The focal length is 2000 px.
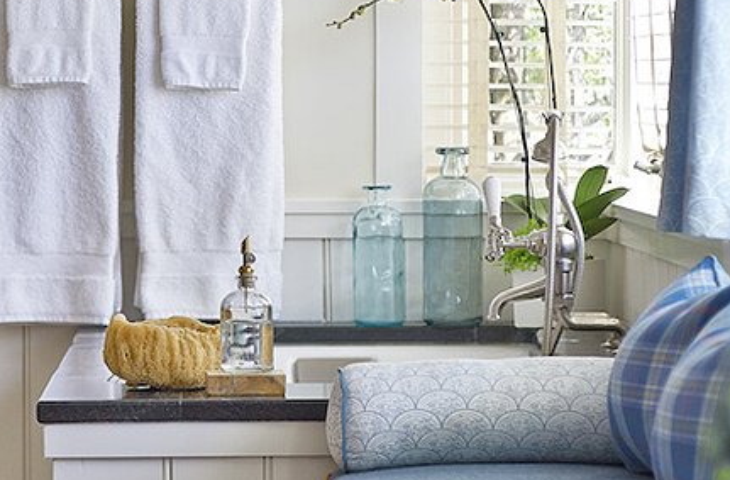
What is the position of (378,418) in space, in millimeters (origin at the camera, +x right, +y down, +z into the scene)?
(19, 250, 2824)

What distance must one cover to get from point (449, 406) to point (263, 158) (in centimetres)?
120

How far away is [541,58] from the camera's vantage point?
414 centimetres

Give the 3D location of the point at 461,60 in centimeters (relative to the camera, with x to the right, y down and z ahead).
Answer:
(20, -37, 419)

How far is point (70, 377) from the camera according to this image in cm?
316

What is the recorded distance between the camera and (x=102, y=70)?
3923mm

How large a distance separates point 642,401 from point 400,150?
4.97 ft

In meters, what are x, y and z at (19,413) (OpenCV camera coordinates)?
(-0.70, 0.35, 4.04)

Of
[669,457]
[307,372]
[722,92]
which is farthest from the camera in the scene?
[307,372]

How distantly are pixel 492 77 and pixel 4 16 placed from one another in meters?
1.00

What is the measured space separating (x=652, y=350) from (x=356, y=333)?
1300 mm

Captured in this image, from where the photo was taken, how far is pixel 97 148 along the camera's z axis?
3.92m

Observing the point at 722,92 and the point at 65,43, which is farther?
the point at 65,43

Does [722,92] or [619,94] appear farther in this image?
[619,94]

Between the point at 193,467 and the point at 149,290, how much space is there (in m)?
1.07

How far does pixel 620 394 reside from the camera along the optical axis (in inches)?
108

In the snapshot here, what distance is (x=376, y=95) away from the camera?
4.10 metres

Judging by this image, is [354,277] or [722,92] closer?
[722,92]

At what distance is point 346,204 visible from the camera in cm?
410

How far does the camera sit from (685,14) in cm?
295

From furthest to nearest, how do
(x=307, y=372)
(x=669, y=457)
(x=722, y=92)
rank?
(x=307, y=372), (x=722, y=92), (x=669, y=457)

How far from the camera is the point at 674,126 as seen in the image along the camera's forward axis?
117 inches

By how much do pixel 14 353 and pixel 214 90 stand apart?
0.67 meters
